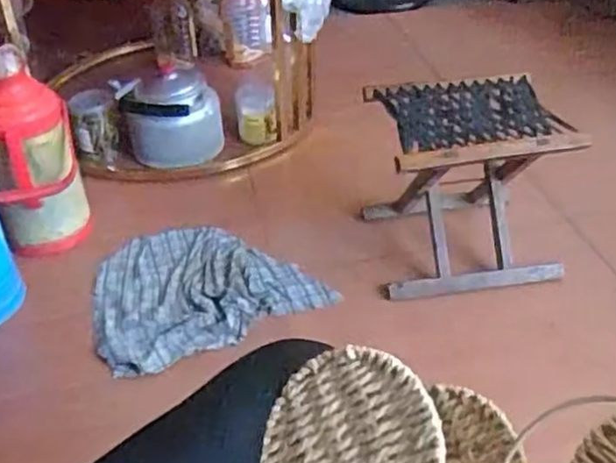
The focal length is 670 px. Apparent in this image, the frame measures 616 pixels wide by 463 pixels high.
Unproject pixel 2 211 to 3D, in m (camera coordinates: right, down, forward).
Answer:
(-0.540, -0.041, 1.206)

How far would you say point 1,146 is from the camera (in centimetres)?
113.7

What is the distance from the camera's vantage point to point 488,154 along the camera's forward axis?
102.2 centimetres

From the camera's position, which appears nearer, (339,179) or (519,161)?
(519,161)

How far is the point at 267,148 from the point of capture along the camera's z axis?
1540 mm

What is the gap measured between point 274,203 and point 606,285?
0.687m

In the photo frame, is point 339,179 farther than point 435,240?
Yes

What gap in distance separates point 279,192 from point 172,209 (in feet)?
0.771

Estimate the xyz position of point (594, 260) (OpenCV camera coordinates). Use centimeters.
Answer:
(55.3, 5.1, 129.5)

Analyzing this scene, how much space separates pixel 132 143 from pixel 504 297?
83.9 cm

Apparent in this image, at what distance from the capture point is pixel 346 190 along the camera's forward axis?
4.773ft

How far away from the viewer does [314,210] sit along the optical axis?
56.36 inches

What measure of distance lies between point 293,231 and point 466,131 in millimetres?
457

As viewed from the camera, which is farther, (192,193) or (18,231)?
(192,193)

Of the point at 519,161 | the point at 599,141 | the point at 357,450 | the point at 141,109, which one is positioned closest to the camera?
the point at 357,450

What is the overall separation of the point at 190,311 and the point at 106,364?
153 mm

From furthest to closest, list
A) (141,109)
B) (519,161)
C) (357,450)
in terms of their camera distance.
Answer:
(141,109)
(519,161)
(357,450)

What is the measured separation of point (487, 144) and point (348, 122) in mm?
599

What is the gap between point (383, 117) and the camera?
1.545m

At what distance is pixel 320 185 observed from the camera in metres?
1.487

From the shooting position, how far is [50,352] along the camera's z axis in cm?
115.3

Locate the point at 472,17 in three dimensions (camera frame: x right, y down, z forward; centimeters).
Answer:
(55.1, -71.5, 213.3)

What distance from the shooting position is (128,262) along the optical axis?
127.5 centimetres
